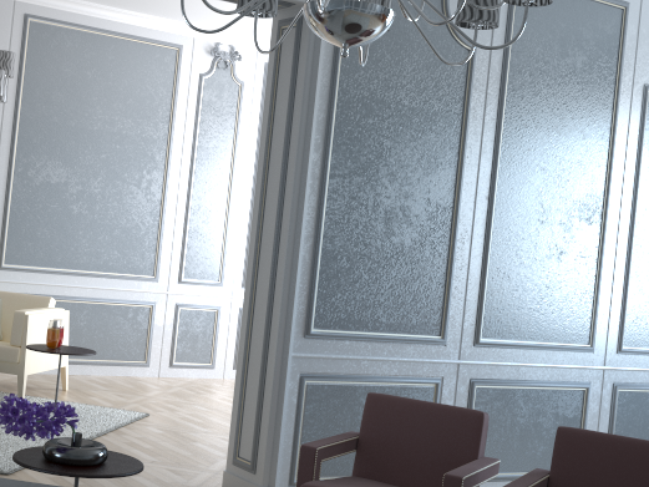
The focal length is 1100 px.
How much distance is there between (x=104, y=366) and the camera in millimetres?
8251

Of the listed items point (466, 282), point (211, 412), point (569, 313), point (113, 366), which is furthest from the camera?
point (113, 366)

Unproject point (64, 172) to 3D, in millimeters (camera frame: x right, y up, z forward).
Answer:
(-1908, 521, 7969)

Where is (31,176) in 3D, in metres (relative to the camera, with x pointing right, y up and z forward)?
(-2.11, 0.49, 7.83)

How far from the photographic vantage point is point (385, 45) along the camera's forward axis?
5.02m

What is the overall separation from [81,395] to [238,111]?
2764mm

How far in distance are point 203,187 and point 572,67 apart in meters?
3.70

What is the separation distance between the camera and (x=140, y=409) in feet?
22.8

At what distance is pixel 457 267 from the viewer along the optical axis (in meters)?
5.35

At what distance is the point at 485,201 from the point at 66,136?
3.72 metres

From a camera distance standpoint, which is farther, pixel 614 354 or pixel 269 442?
pixel 614 354

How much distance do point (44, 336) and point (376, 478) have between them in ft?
11.5

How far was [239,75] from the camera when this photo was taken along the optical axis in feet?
28.9

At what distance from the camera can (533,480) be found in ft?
12.0

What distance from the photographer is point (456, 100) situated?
17.3ft

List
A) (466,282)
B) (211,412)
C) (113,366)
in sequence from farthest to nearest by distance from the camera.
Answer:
(113,366) → (211,412) → (466,282)

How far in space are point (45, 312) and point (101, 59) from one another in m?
2.13

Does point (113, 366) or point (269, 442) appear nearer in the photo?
point (269, 442)

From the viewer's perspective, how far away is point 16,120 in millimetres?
7724

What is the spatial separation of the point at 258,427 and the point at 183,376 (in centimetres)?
392

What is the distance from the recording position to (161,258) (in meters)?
8.48

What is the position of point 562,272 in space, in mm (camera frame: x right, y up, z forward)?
(1207, -145, 5768)
